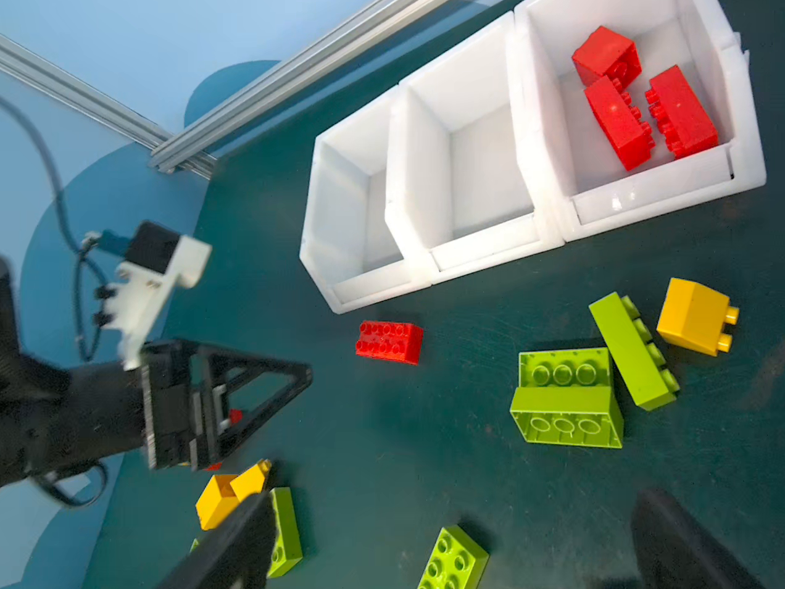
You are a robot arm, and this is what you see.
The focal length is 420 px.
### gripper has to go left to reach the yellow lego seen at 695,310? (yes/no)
no

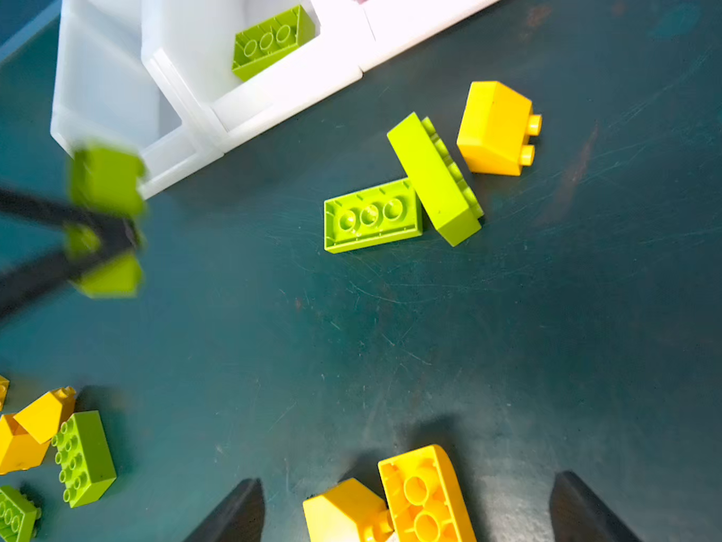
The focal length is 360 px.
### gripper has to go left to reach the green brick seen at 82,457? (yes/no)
yes

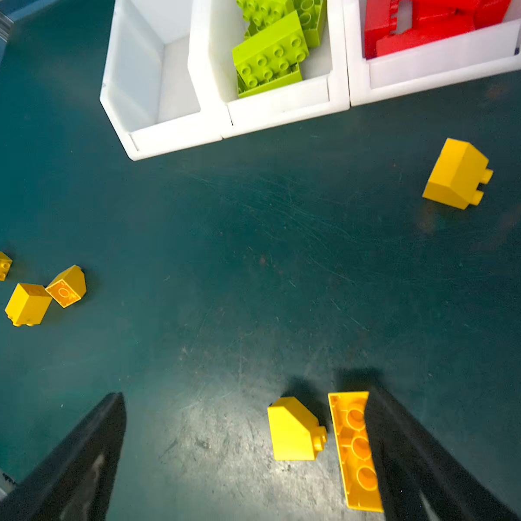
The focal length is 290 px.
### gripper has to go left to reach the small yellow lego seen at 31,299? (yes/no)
yes

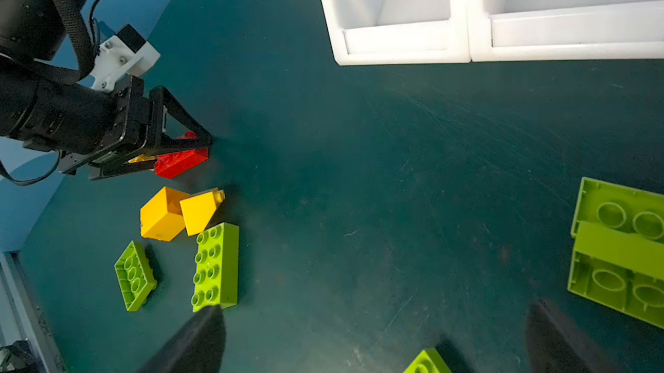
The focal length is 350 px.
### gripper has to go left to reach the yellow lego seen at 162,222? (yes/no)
yes

